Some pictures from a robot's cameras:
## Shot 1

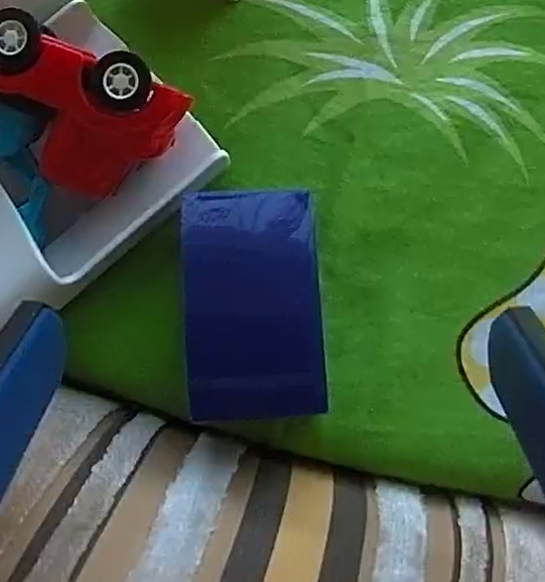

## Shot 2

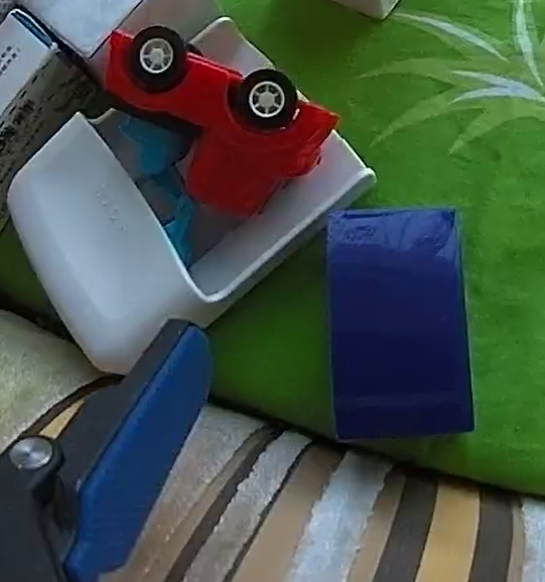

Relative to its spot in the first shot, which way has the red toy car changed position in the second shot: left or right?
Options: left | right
right
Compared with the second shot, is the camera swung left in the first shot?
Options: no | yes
no
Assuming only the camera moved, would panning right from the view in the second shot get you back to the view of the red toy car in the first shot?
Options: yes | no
yes
